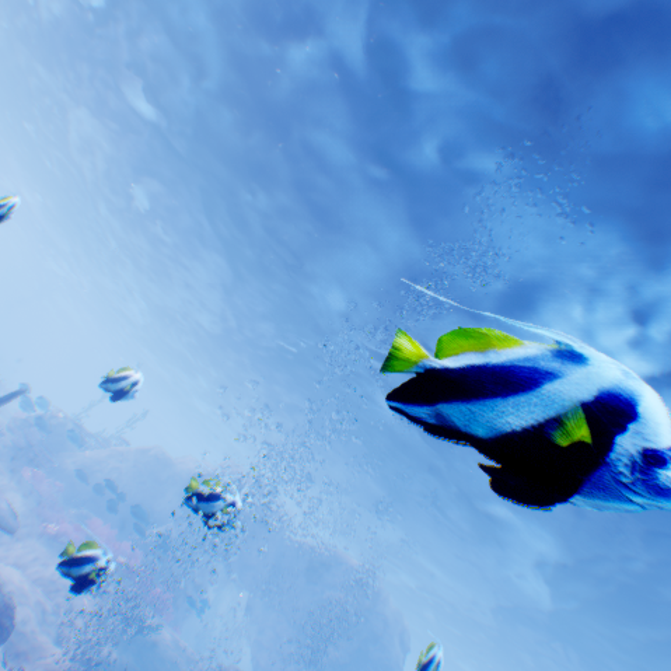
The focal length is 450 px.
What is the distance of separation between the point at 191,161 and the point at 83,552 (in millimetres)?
15906

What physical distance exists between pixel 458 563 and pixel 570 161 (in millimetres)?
21776

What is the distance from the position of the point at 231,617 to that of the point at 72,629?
882 inches

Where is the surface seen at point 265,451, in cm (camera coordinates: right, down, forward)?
(-570, 925, 3717)

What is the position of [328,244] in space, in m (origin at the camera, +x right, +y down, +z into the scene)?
(-0.24, -3.09, 14.77)

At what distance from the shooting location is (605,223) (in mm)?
8603

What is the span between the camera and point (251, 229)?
17408 millimetres

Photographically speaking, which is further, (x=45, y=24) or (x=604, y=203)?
(x=45, y=24)

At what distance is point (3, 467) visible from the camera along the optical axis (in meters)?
17.8

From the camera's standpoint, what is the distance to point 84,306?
178 ft

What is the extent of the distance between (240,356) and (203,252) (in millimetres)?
7756

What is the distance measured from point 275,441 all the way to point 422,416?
3353 centimetres

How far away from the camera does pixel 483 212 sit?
10182mm

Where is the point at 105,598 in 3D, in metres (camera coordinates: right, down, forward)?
(-7.36, 8.34, 14.98)

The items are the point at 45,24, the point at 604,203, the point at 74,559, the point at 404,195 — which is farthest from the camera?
the point at 45,24

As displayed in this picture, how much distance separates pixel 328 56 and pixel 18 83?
80.3 feet

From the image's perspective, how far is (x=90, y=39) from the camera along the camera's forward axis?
54.8 feet

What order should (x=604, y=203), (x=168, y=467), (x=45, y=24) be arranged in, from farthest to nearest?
1. (x=168, y=467)
2. (x=45, y=24)
3. (x=604, y=203)

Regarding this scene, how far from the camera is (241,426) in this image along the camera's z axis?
37477mm

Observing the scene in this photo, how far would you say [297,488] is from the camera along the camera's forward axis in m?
37.2

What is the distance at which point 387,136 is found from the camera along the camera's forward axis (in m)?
10.6

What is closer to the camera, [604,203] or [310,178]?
[604,203]

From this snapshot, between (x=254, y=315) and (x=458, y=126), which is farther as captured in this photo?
(x=254, y=315)
